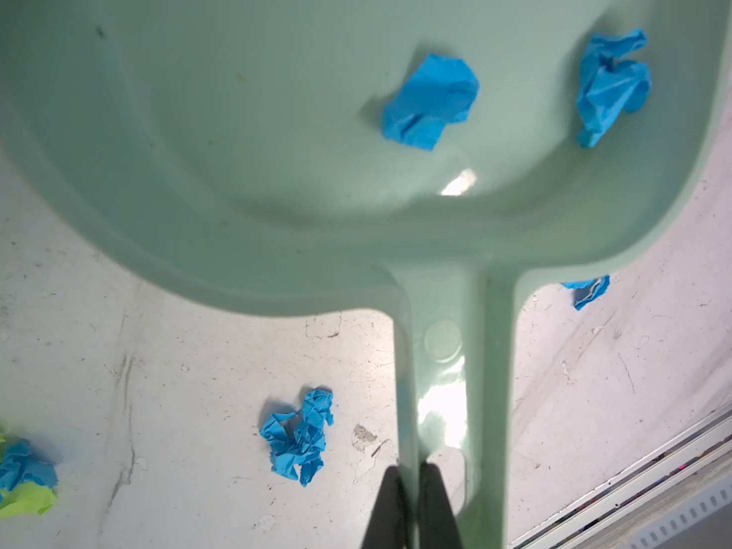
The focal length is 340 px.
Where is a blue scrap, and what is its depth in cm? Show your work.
Pixel: (434, 101)
Endpoints: (400, 142), (466, 65)
Size in the image = sqrt((466 - 400)^2 + (142 - 65)^2) = 101 px
Actual size: about 2.7 cm
Distance = focal length * actual size / size in the image = 340 * 2.7 / 101 = 9.1 cm
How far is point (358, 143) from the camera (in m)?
0.094
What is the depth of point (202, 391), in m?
0.202
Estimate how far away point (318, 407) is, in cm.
21.0
